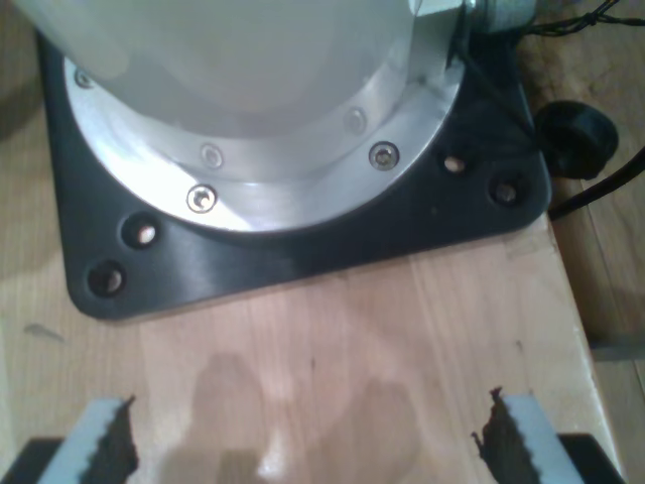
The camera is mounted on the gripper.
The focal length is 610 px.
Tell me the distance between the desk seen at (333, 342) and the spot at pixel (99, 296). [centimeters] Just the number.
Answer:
7.2
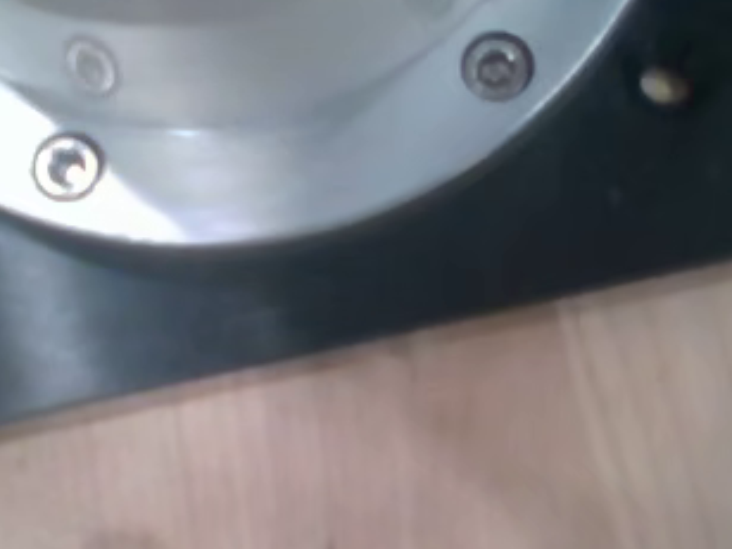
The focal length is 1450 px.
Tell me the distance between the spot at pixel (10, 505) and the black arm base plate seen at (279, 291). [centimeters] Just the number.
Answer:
4.4
